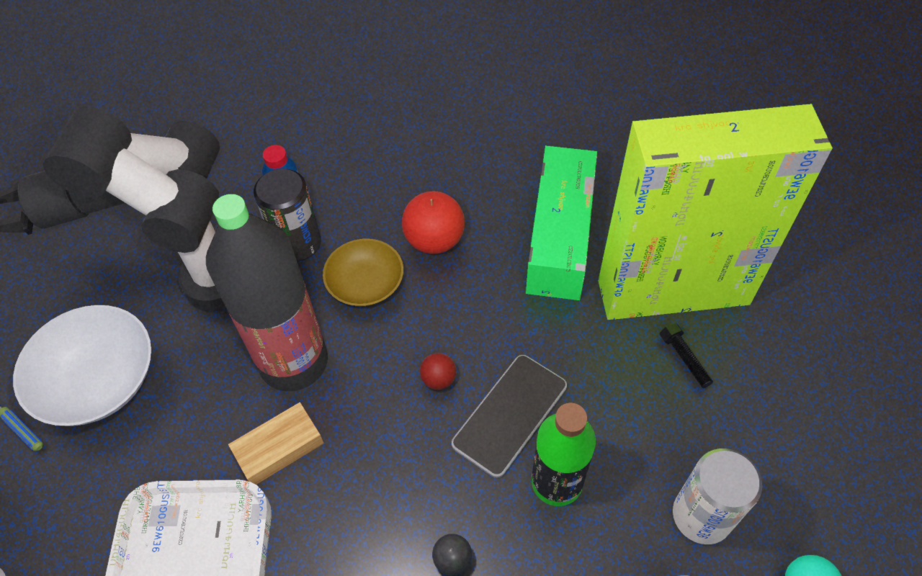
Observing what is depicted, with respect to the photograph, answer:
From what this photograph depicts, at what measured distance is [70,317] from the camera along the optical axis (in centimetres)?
102.8

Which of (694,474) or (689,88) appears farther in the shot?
(689,88)

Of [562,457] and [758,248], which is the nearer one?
[562,457]

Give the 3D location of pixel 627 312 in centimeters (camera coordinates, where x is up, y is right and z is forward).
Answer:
(-3.2, 21.2, 104.7)

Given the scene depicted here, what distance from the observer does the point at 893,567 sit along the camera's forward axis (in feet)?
2.903

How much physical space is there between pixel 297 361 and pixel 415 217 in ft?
0.807

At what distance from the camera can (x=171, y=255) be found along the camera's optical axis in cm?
112.9

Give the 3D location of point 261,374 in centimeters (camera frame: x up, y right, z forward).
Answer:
(-10.6, -24.3, 100.3)

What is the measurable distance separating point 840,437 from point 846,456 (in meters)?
0.023

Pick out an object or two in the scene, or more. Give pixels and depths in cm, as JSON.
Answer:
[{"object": "bowl", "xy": [363, 272], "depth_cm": 110.2}, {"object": "box", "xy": [706, 207], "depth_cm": 87.4}]

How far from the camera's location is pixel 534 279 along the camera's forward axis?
1.050 m

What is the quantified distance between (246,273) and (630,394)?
0.481 m

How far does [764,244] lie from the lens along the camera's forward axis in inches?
37.29

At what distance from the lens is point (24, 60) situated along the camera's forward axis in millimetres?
1348

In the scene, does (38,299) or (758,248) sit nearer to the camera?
(758,248)

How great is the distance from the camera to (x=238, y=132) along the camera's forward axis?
4.099 feet

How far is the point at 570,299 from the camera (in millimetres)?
1075

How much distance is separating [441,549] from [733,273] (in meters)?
0.475
